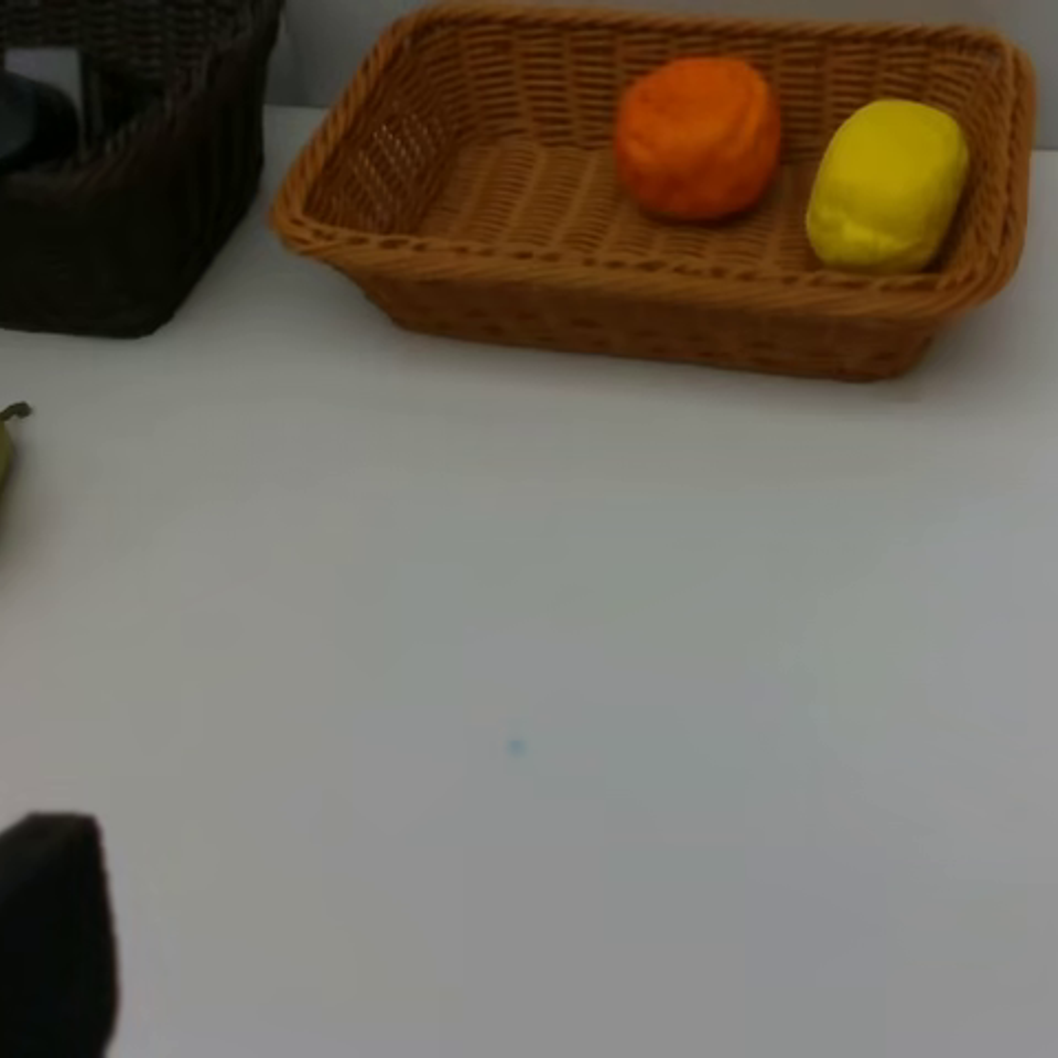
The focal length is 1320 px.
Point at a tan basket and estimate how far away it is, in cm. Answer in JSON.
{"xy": [455, 186], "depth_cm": 64.6}
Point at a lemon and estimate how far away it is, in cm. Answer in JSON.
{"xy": [891, 177], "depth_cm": 52.5}
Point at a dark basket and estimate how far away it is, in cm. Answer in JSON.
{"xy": [91, 243], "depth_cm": 54.1}
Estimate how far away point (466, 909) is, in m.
0.405
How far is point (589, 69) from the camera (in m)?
0.636
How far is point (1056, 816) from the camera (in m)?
0.408
